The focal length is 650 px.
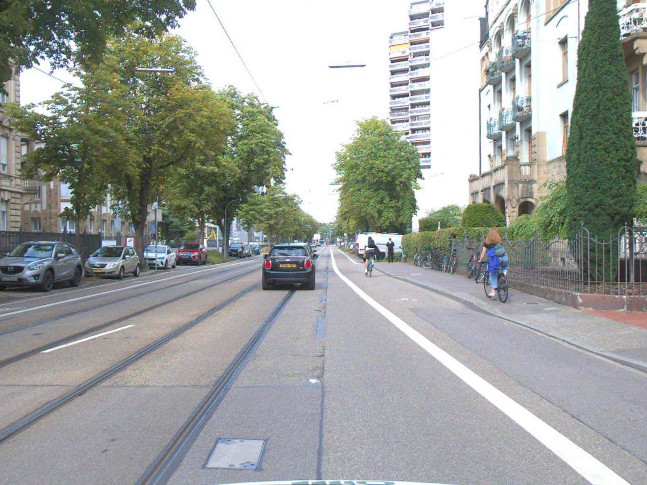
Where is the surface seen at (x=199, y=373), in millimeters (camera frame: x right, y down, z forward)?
(-1443, 1446, 7554)

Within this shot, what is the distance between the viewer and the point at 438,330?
11.4m

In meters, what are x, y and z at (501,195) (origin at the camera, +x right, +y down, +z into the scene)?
(9.91, -2.48, 36.67)

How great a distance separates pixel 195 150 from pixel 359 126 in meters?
45.0

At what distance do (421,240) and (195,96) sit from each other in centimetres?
1496

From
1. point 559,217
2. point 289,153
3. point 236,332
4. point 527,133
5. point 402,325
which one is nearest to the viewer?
point 236,332

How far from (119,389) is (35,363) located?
83.0 inches

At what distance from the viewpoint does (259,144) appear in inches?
2367

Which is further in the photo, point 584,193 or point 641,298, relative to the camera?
point 584,193

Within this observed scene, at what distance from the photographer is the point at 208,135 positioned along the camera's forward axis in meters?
34.2

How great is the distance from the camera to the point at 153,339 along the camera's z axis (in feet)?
33.2

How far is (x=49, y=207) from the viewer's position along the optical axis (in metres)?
53.2

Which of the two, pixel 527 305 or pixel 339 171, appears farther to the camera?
pixel 339 171

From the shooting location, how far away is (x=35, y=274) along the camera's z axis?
70.5 ft

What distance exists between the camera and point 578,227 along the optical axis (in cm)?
1549

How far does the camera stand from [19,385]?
685 centimetres

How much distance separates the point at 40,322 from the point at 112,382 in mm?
6383

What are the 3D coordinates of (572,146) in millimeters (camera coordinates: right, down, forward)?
(5990, -2210, 15827)

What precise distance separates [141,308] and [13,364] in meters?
7.11

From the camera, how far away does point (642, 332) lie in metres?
10.6

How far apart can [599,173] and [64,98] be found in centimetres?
2205

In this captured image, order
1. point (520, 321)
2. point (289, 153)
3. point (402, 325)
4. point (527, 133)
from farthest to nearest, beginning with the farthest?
point (289, 153), point (527, 133), point (520, 321), point (402, 325)
